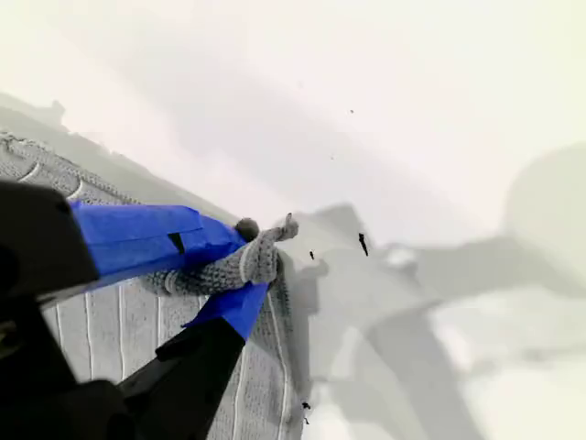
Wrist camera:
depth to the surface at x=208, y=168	17 centimeters
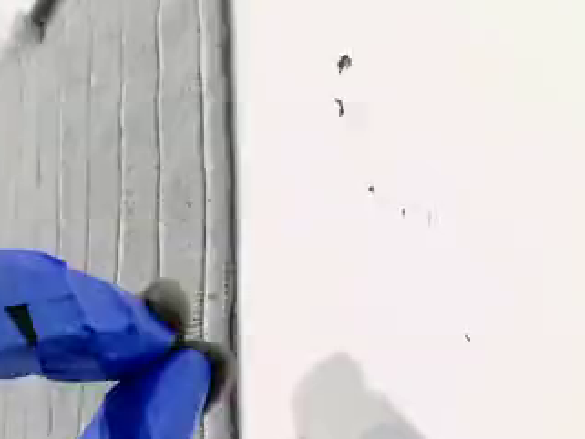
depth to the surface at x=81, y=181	25 centimeters
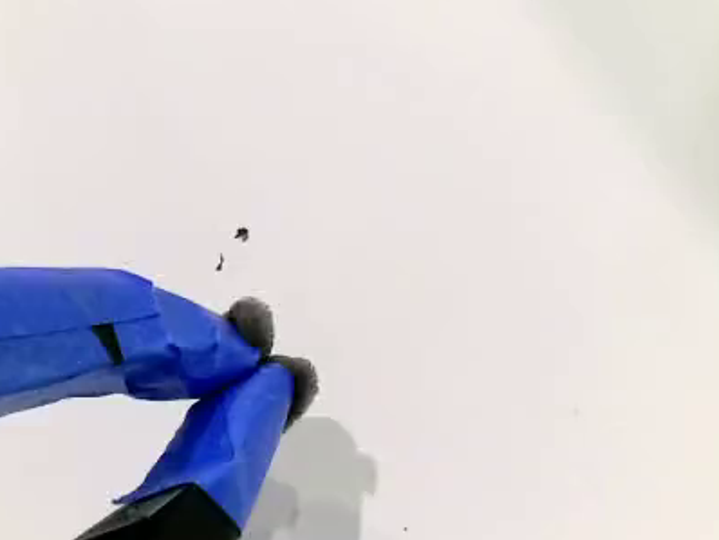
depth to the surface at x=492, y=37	18 centimeters
